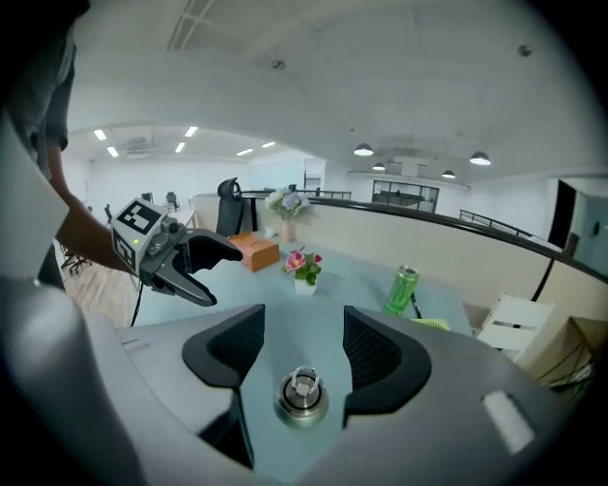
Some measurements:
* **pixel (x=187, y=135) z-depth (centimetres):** 333.5
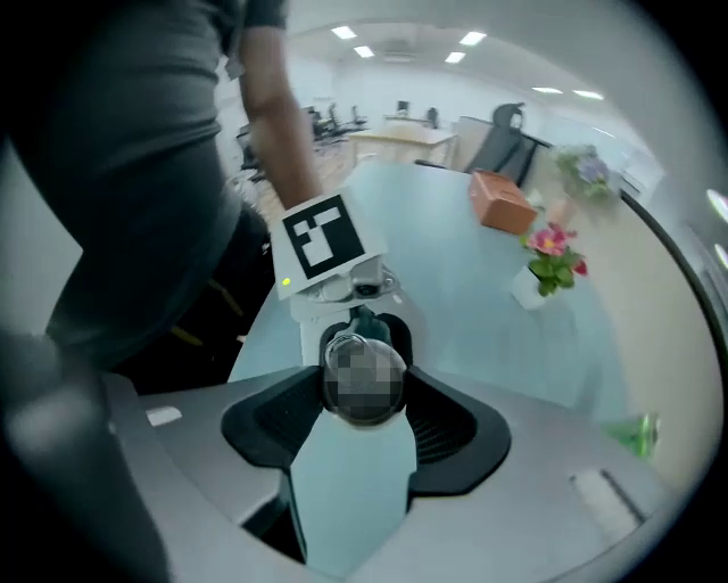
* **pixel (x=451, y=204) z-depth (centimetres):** 45.1
